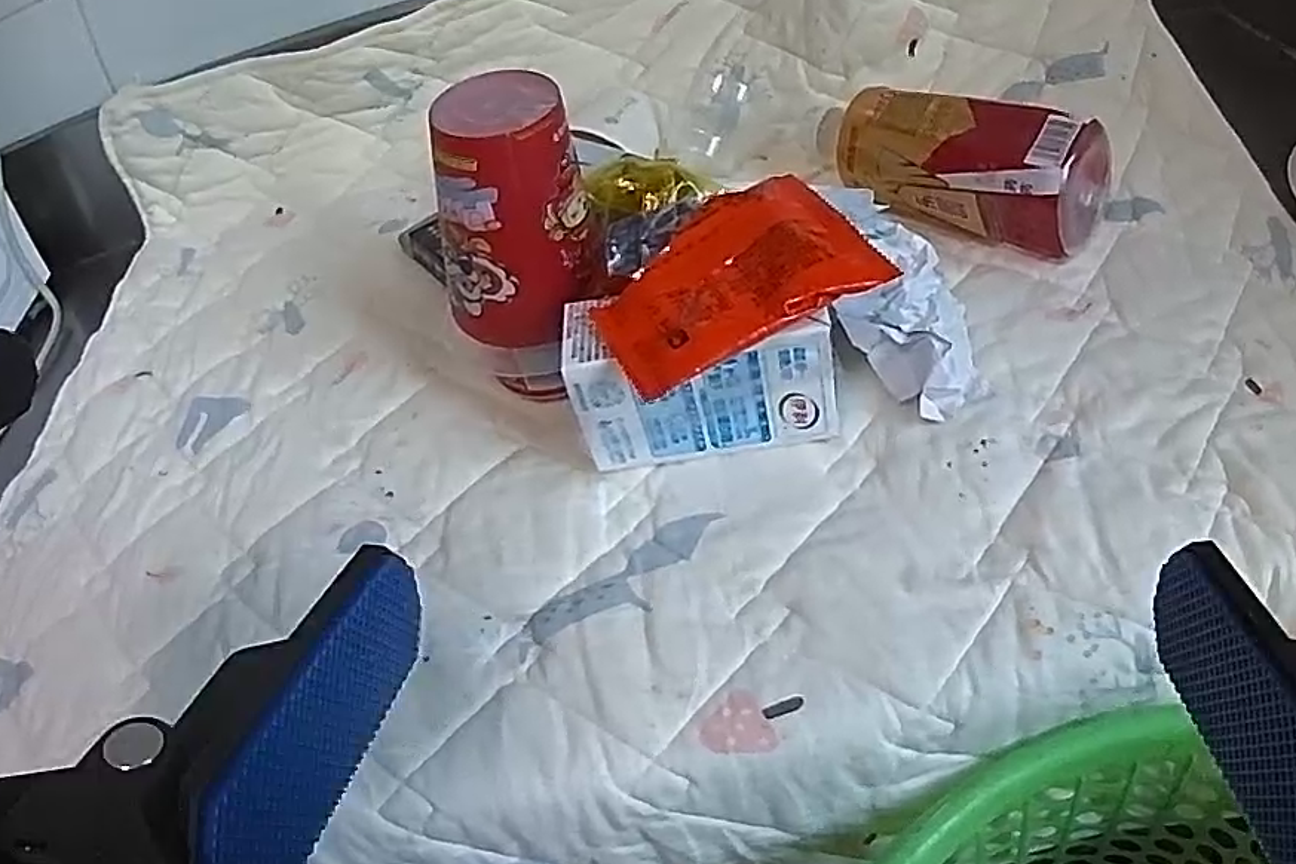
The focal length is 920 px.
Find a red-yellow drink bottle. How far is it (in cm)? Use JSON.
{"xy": [977, 171], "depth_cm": 44.5}
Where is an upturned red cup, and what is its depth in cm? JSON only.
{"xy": [509, 223], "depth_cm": 35.9}
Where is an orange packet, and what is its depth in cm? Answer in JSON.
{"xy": [747, 282], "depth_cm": 35.6}
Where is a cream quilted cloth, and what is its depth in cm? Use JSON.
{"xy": [933, 520], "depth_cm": 34.7}
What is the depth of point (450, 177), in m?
0.35
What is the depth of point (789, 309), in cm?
34.2
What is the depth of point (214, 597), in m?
0.34
